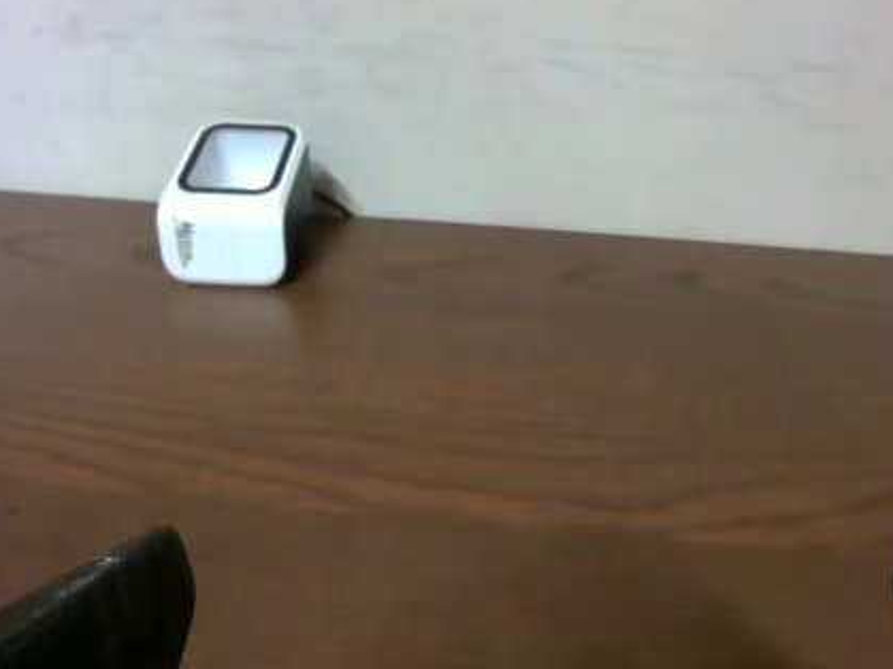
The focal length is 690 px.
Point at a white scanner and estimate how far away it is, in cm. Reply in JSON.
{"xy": [237, 205], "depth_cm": 46.5}
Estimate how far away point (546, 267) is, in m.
0.539
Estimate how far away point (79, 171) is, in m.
0.602
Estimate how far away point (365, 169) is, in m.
0.581
